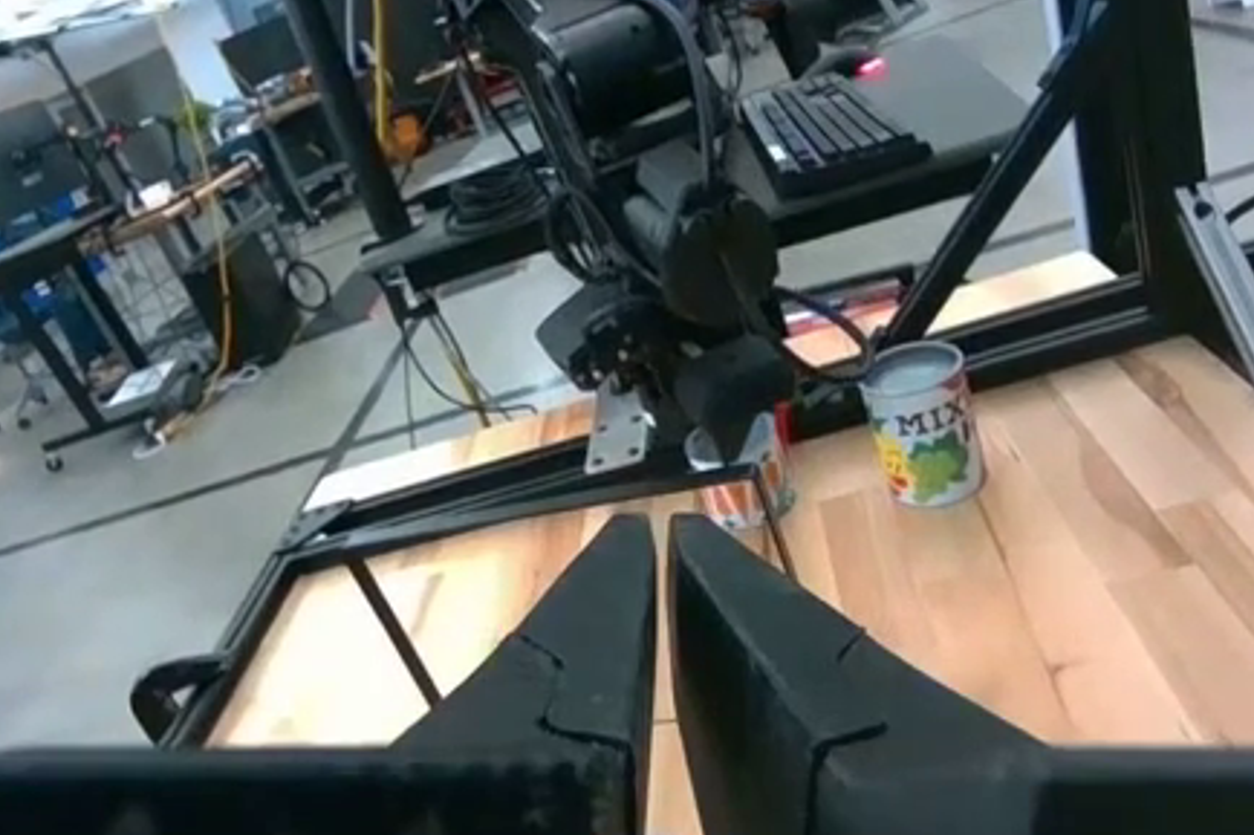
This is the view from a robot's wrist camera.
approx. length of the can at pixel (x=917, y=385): 0.106 m
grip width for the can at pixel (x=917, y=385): 0.059 m
